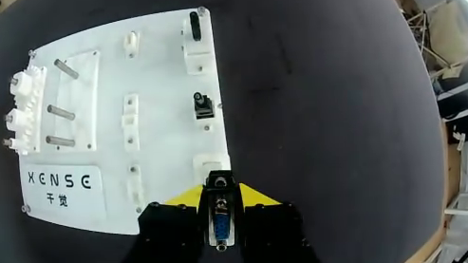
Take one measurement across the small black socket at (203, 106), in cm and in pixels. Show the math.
Actual size ~ 2.1 cm
Endpoints: (202, 94), (205, 118)
Size in the image = sqrt((205 - 202)**2 + (118 - 94)**2) = 24 px
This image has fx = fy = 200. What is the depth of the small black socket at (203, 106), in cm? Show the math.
Distance from the camera = focal length * actual size / size in the image = 200 * 2.1 / 24 = 17.5 cm
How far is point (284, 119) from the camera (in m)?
0.214
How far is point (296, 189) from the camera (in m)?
0.199
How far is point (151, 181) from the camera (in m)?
0.179
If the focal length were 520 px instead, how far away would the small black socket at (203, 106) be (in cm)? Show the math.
Distance from the camera = focal length * actual size / size in the image = 520 * 2.1 / 24 = 45.5 cm
